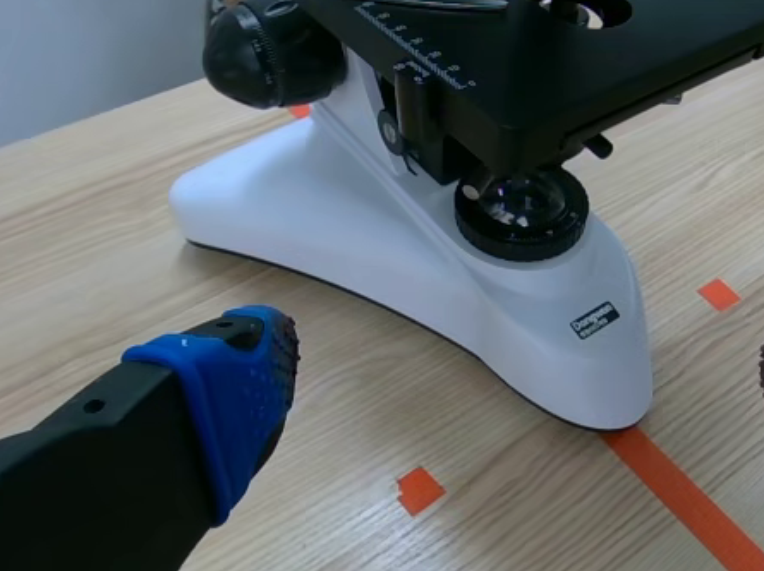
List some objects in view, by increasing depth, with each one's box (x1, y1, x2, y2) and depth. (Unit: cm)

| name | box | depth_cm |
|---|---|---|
| orange tape strip | [397, 468, 445, 516] | 32.3 |
| orange tape strip | [699, 279, 740, 312] | 40.5 |

